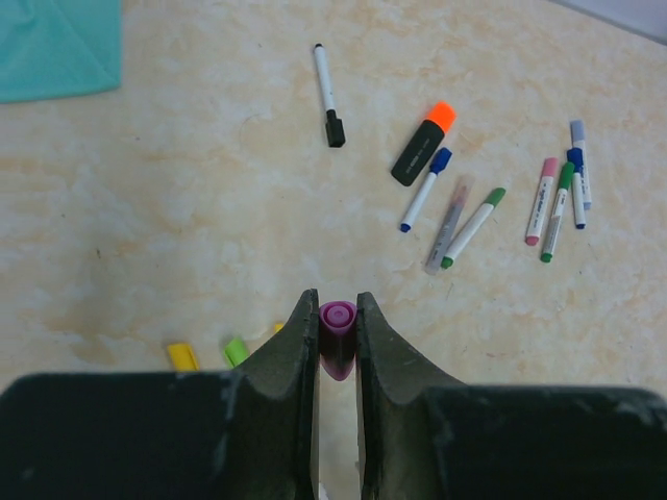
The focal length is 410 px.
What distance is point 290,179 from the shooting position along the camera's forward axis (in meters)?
0.349

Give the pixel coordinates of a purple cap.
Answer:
[337,330]

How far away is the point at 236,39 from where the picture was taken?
0.360m

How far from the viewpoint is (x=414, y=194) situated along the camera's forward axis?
399 mm

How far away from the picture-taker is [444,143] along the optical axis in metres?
0.431

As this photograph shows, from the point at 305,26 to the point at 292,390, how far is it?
1.335 feet

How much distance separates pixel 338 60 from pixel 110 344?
12.60 inches

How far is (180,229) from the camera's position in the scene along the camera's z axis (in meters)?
0.304

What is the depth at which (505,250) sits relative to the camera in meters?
0.431

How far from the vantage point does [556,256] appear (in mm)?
459

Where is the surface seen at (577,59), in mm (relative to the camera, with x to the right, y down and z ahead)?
(339, -271, 571)

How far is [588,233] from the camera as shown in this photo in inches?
19.33

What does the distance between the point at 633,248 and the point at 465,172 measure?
0.896 ft

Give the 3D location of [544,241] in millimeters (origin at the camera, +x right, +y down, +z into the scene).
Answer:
(232, -11, 456)

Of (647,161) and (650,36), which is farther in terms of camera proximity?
(650,36)

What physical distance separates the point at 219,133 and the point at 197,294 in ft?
0.435

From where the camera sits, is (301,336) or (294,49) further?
(294,49)

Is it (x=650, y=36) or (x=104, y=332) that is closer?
(x=104, y=332)
